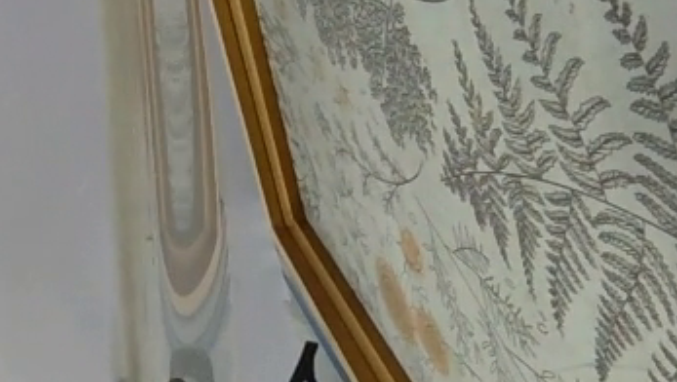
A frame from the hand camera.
Q: What's the distance to pixel (553,363) from the camera position? Tell me briefly.
A: 23cm from the camera.
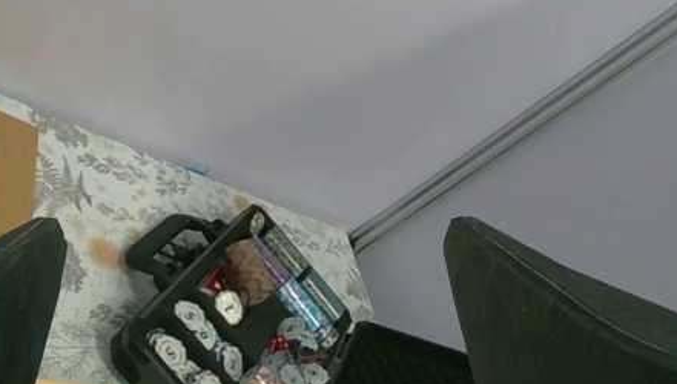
Q: What's the distance to pixel (436,324) from the camera position? Tell me briefly.
A: 109cm from the camera.
